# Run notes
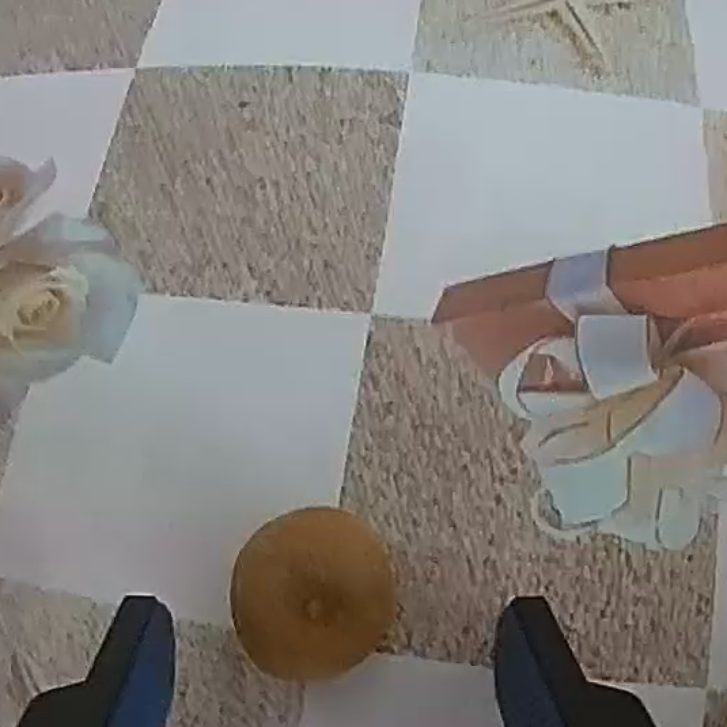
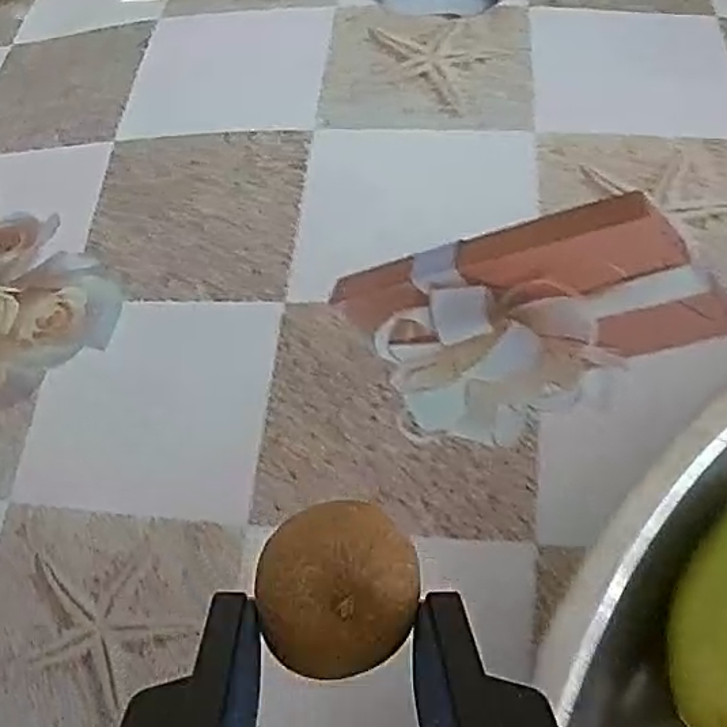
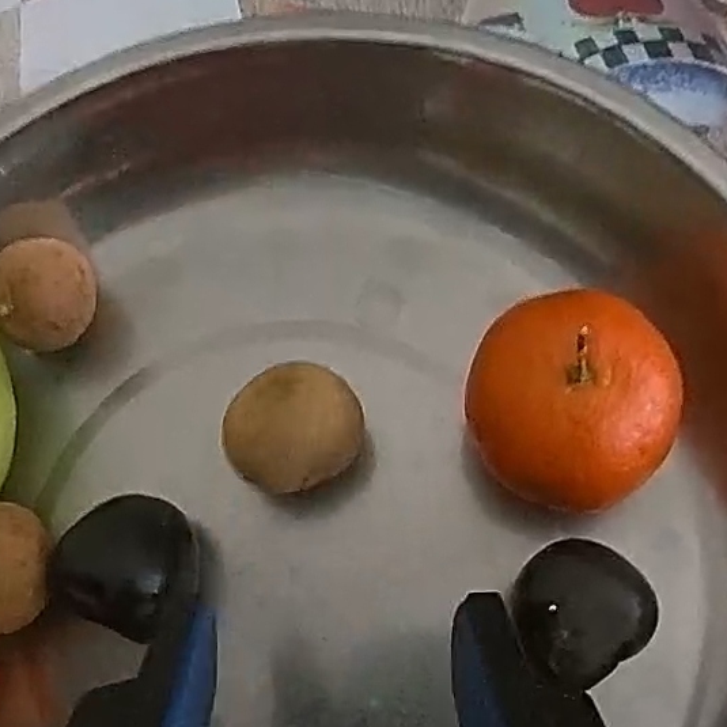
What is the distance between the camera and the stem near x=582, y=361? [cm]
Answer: 13.5 cm
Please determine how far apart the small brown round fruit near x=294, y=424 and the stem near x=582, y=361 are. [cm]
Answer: 5.3 cm
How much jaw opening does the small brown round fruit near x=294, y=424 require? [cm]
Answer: 2.8 cm
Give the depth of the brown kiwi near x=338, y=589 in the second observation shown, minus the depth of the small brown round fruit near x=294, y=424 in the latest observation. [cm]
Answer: -3.8 cm
